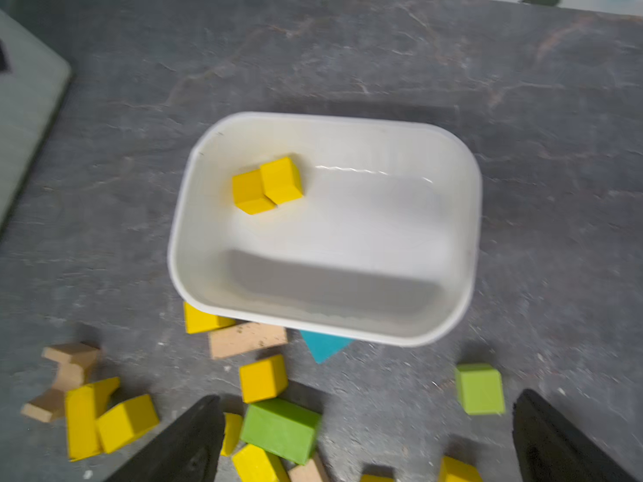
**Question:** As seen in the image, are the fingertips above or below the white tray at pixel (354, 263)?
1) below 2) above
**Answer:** 1

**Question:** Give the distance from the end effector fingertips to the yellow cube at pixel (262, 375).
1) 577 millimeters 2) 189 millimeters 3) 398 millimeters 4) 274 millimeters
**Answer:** 2

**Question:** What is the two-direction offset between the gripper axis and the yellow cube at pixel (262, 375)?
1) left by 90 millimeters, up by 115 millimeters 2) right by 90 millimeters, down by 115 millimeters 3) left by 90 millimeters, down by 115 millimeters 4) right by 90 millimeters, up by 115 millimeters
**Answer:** 3

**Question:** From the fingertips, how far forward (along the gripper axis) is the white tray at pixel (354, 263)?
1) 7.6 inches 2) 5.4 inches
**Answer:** 1

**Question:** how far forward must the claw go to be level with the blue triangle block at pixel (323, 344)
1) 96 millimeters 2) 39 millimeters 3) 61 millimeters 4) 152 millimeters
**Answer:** 4

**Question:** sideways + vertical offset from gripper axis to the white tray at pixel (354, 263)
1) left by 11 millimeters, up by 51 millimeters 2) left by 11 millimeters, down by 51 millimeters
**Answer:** 2

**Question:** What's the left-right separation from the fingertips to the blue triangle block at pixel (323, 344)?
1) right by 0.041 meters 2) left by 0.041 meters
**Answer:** 2

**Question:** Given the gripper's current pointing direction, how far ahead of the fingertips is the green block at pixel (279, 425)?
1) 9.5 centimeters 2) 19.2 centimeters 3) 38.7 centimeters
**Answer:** 1

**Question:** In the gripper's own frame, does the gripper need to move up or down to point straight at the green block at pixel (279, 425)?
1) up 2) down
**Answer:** 2

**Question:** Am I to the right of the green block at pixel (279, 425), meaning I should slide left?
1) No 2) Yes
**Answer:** 2

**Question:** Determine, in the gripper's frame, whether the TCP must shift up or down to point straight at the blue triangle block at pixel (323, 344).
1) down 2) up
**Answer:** 1

